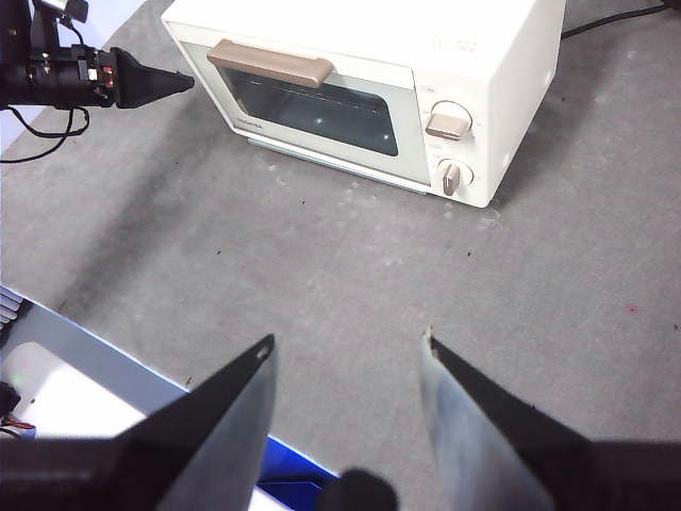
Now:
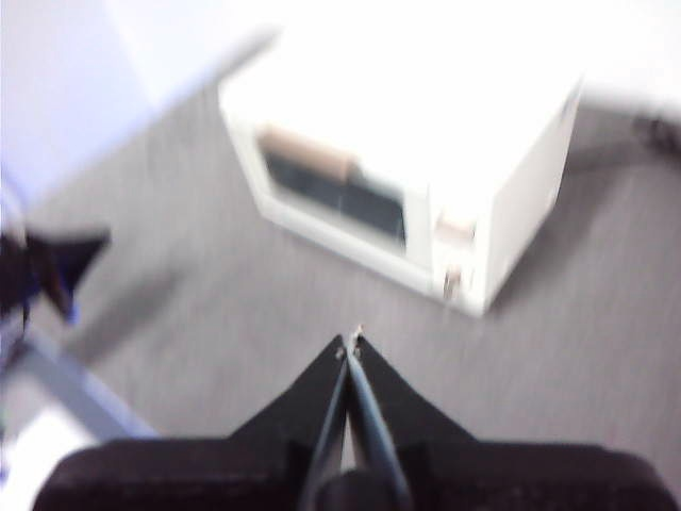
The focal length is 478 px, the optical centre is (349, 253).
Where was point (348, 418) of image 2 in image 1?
on the gripper
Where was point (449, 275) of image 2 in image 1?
[447, 179]
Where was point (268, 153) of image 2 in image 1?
[229, 70]
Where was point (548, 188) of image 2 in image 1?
[547, 59]
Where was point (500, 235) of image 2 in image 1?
[500, 123]
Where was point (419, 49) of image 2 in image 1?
out of view
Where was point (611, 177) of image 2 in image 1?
[612, 34]
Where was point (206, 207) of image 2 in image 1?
[175, 138]
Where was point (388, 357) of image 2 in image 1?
[394, 271]
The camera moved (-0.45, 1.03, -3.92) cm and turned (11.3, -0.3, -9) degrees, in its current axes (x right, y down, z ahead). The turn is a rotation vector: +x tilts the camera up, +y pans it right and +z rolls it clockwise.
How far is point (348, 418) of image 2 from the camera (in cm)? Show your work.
In image 1: it moves with the camera, so can't triangulate
Estimated depth ≈ 12.2 cm
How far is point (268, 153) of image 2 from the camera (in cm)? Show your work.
In image 1: (229, 70)
Lens distortion: small
Corrected for the turn = (229, 70) rotated by (-11.3, 0.3, 9) degrees = (260, 156)
Disparity in x = 260 - 268 = -8 px, too small to triangulate
Estimated depth ≈ 60.0 cm
